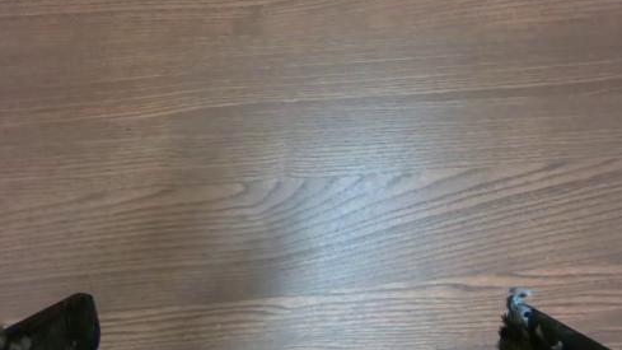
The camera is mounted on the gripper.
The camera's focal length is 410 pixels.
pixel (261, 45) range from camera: 478 mm
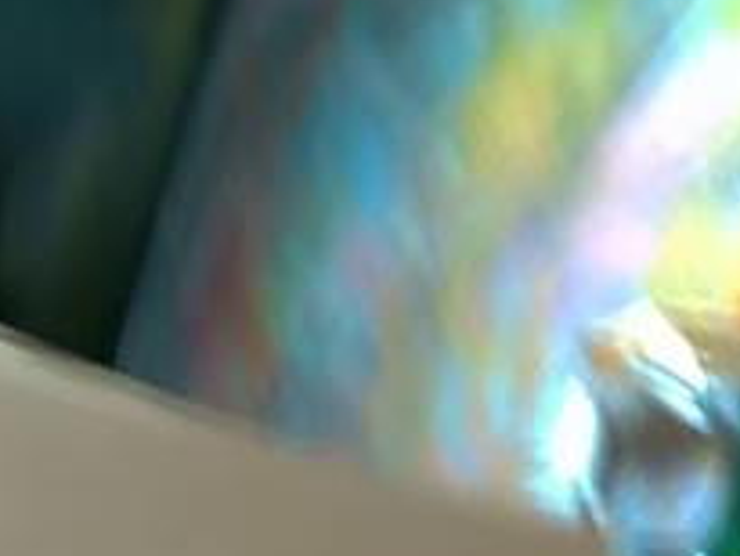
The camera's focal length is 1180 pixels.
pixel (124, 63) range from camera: 2138 mm
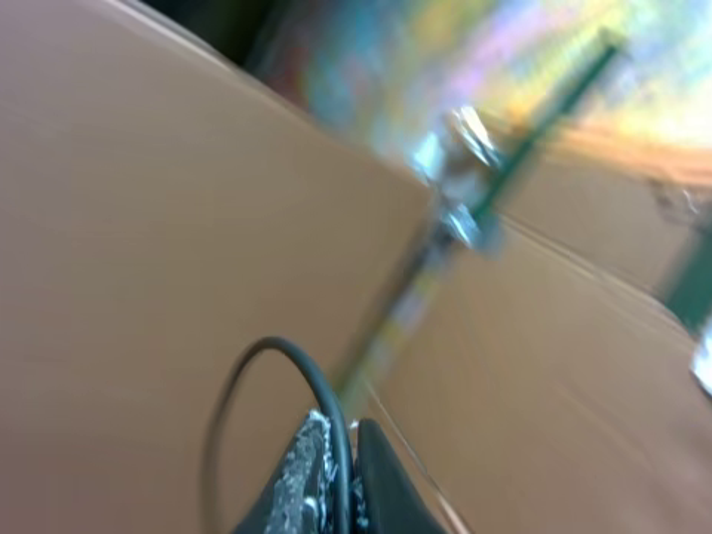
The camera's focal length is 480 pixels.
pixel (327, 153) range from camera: 563 mm
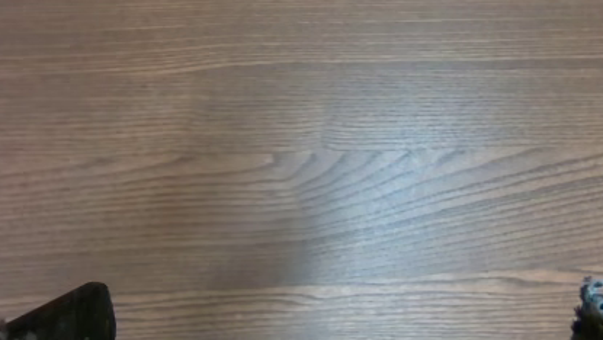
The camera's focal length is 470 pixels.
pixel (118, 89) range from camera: 462 mm
